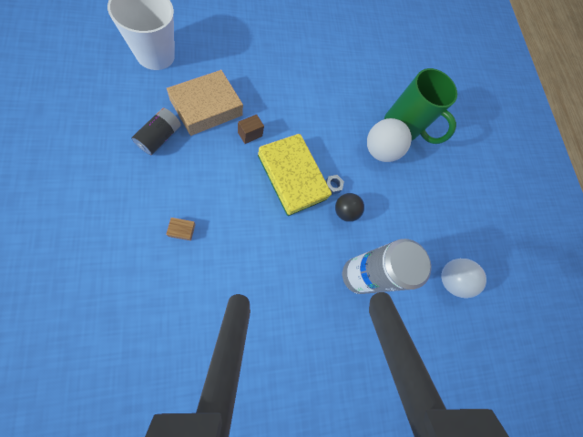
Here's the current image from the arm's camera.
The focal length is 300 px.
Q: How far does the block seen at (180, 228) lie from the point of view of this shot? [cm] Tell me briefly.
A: Roughly 38.9 cm from the viewpoint.
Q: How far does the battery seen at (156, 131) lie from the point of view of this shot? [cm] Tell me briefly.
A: Roughly 40.2 cm from the viewpoint.
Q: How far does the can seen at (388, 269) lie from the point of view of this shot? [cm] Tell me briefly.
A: Roughly 30.2 cm from the viewpoint.
